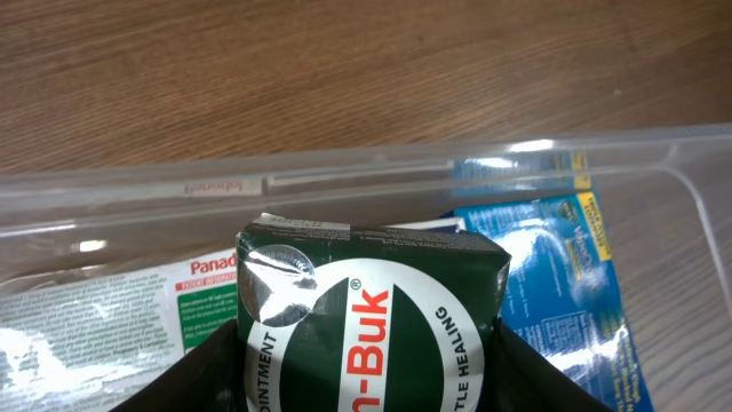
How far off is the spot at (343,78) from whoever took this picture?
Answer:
206 millimeters
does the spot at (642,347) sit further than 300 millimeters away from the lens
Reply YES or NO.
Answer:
NO
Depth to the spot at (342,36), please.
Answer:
211 millimeters
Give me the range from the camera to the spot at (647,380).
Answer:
212 millimeters
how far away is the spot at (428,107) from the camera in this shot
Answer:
214 millimeters
